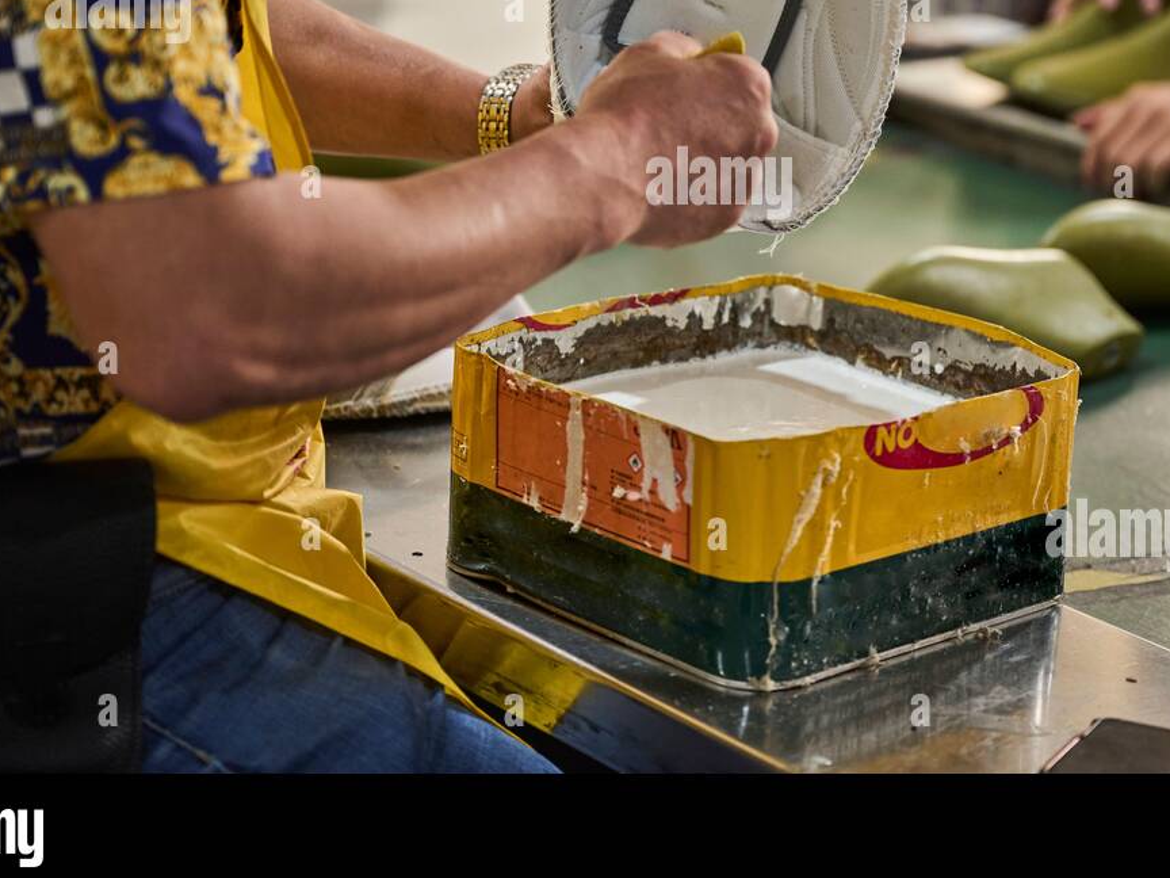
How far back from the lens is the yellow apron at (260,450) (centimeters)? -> Relative to the camera, the yellow apron at (260,450) sits at a depth of 151.1 centimeters.
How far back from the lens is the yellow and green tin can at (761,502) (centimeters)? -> Relative to the camera, the yellow and green tin can at (761,502) sits at a depth of 147.8 centimeters.
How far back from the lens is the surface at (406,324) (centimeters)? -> Relative to the camera, the surface at (406,324) sits at a depth of 137.3 centimeters.
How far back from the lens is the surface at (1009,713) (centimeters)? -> Relative to the camera, the surface at (1009,713) sits at a depth of 153.9 centimeters.
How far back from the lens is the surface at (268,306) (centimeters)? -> Relative to the camera, the surface at (268,306) sits at a depth of 132.7 centimeters.
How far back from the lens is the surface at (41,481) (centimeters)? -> Relative to the camera, the surface at (41,481) sits at a depth of 140.8 centimeters.
